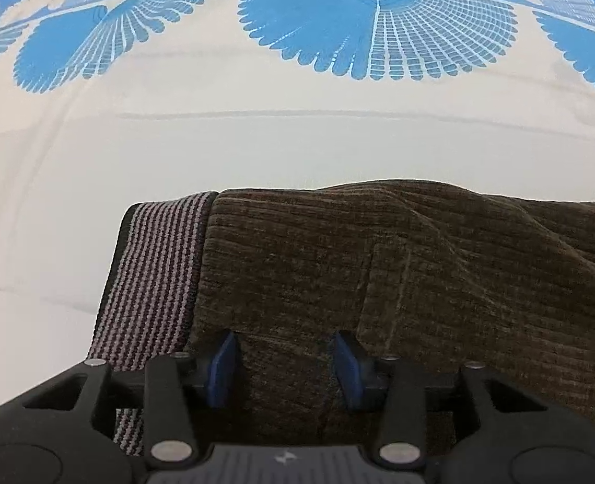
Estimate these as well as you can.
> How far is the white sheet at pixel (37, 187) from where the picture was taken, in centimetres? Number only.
25
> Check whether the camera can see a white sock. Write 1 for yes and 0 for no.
0
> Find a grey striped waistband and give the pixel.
(153, 282)
